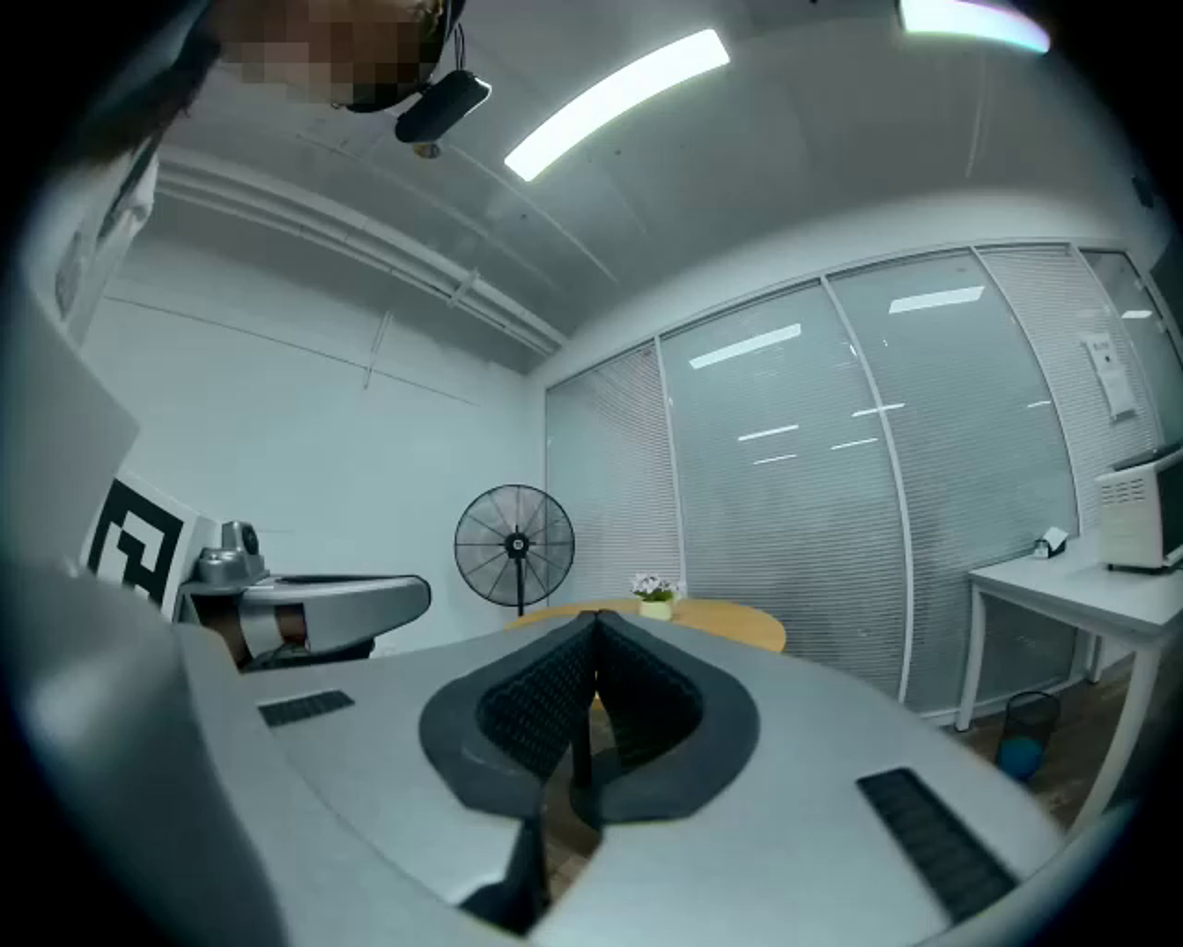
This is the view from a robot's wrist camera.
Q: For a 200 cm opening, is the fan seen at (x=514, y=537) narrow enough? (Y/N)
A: Y.
